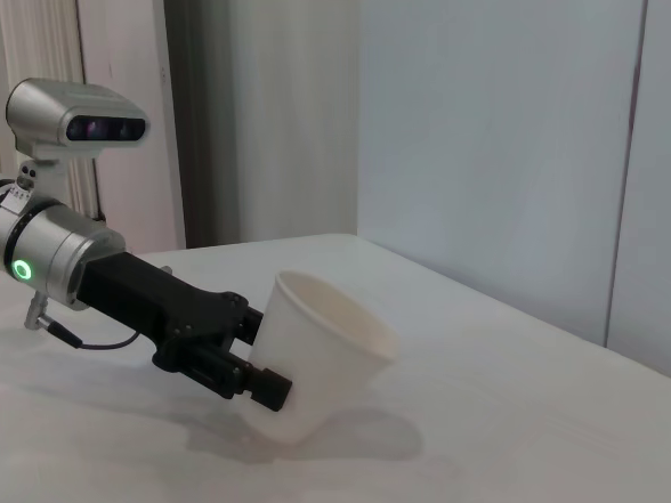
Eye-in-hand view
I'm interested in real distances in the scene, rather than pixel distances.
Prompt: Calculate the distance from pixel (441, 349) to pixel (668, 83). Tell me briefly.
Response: My estimate is 10.6 in.

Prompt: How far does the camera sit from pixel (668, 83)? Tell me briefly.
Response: I'd say 20.3 in.

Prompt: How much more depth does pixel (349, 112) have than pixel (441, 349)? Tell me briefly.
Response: Depth difference is 26.4 in.

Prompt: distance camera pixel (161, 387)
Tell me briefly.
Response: 19.9 in.

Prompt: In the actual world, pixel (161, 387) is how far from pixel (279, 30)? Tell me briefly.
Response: Straight line: 43.4 in.

